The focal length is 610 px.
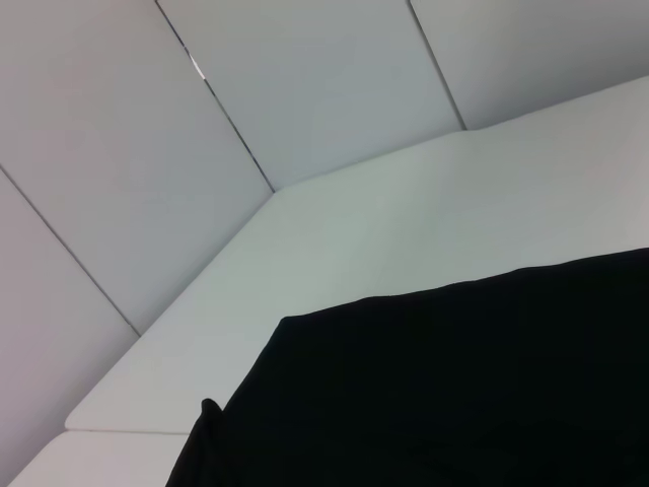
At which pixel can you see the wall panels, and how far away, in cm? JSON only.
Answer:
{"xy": [204, 152], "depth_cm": 106.3}

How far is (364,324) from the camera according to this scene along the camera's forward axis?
61.2 cm

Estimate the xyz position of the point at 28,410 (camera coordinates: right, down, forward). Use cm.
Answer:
(-40.1, 22.0, 82.5)

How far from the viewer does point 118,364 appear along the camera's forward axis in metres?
0.879

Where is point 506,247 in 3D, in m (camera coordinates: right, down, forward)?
(0.173, 0.002, 0.607)

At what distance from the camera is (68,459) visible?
72.0cm

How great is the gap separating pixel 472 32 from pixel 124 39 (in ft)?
1.753

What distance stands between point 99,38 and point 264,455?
0.710m

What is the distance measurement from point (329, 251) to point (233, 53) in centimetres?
40.8

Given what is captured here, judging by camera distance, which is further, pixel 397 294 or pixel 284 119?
pixel 284 119

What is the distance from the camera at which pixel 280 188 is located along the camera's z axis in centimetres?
116.7

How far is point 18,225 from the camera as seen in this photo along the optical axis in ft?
2.743

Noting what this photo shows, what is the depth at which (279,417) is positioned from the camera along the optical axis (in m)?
0.558

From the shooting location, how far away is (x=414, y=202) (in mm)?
806

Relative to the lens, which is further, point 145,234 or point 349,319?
point 145,234

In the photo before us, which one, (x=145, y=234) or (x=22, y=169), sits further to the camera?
(x=145, y=234)

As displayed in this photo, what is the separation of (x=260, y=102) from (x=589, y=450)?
0.824 meters

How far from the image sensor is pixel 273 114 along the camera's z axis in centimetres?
105.6
